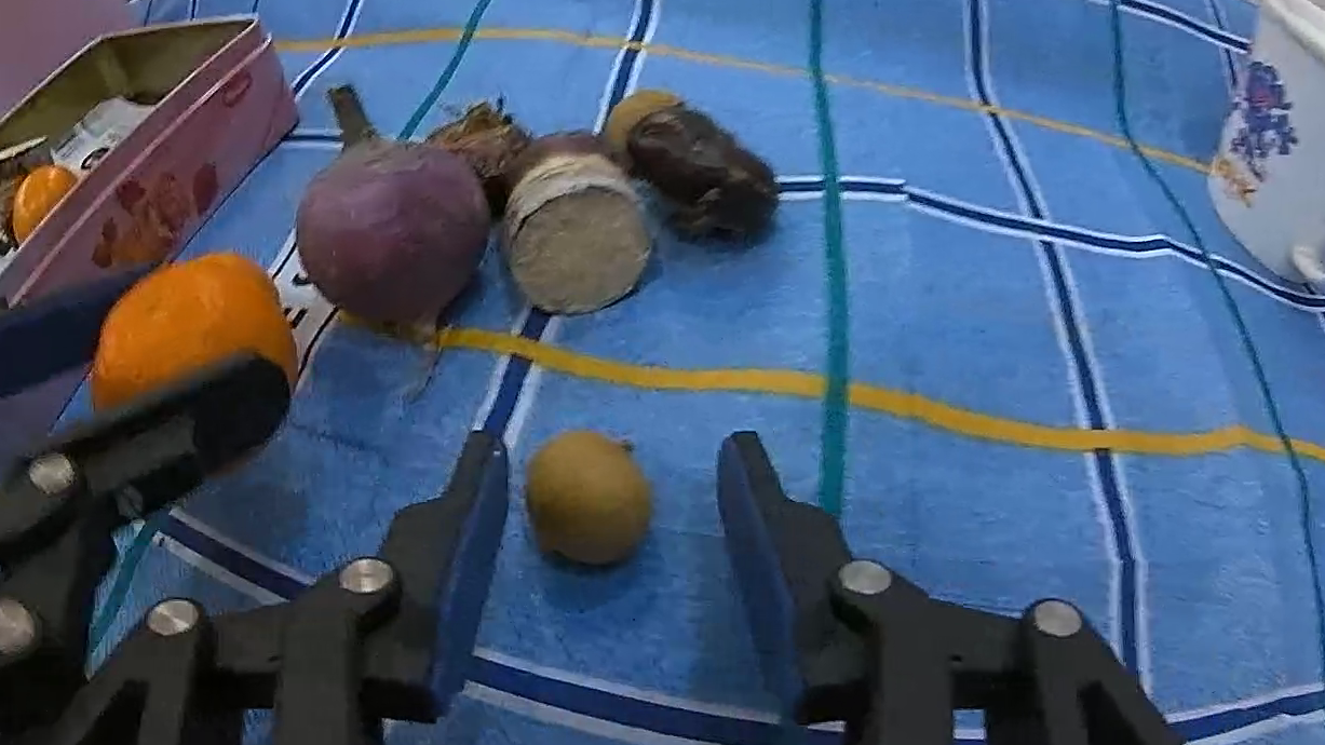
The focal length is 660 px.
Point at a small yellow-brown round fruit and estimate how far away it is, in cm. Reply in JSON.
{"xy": [587, 497], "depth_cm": 11.6}
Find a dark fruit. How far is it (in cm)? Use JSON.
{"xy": [704, 173], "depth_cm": 16.7}
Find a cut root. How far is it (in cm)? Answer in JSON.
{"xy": [577, 234], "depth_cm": 16.1}
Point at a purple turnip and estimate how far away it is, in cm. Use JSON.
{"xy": [391, 227], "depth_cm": 14.9}
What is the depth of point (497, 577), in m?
0.123
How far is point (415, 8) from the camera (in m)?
0.300
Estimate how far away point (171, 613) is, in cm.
6.1
